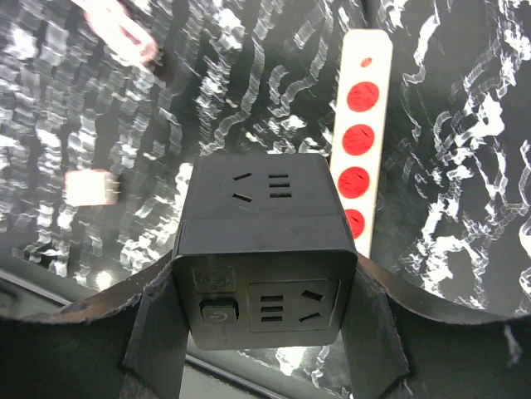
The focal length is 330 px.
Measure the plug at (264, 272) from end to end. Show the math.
Physical size ≈ 7.7 cm
Endpoints: (262, 155), (266, 346)
Size in the image = √((266 - 262)² + (346 - 155)²) = 191 px
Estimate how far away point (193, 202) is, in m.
0.115
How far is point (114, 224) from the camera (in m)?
0.424
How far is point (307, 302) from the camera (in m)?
0.112
